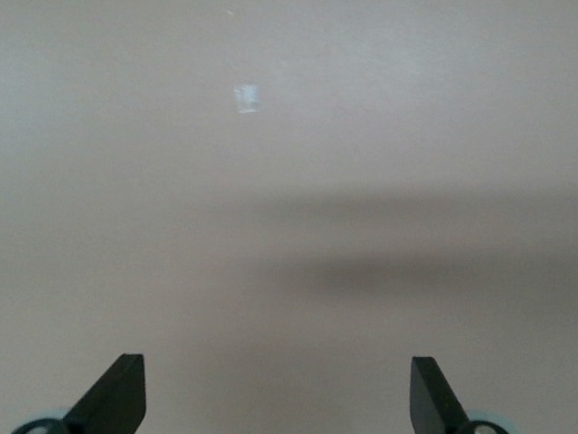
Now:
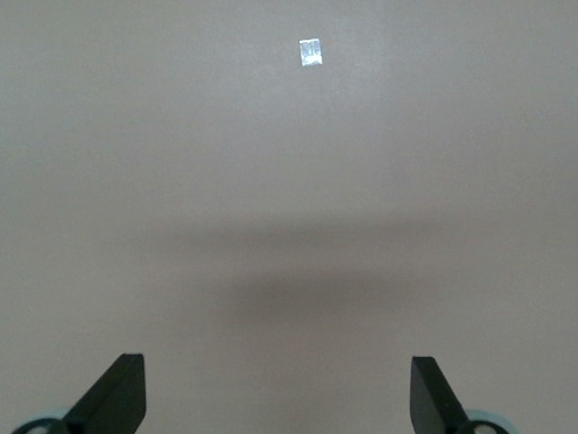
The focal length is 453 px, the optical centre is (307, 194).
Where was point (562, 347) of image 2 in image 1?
[528, 426]
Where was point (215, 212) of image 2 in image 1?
[153, 264]
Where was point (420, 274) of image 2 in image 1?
[366, 338]
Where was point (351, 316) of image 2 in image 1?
[294, 377]
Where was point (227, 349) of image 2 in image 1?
[169, 401]
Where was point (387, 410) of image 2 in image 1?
out of view
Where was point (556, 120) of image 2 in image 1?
[521, 176]
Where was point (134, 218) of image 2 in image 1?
[77, 266]
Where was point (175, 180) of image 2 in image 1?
[114, 229]
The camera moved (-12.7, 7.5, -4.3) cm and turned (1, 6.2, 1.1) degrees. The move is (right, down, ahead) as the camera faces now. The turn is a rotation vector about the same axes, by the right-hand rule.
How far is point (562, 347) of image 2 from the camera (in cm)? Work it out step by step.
Match in image 1: (528, 426)
Lens distortion: small
Corrected for the turn = (528, 426) rotated by (-1, -6.2, -1.1) degrees = (476, 422)
Parallax in x = 476 - 562 = -86 px
Pixels from centre = 476 - 307 = 169 px
Depth = (focal length * move right - pixels from centre * move ahead) / parallax = (453 * (-12.7) - 169 * (-4.3)) / (-86) = (-5753.1 - (-726.7)) / (-86) = -5026.4 / (-86) = 58.4 cm
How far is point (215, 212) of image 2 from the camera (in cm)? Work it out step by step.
Match in image 1: (153, 264)
Lens distortion: small
Corrected for the turn = (153, 264) rotated by (-1, -6.2, -1.1) degrees = (97, 279)
Parallax in x = 97 - 215 = -118 px
Pixels from centre = 97 - 307 = -210 px
Depth = (focal length * move right - pixels from centre * move ahead) / parallax = (453 * (-12.7) - (-210) * (-4.3)) / (-118) = (-5753.1 - 903) / (-118) = -6656.1 / (-118) = 56.4 cm
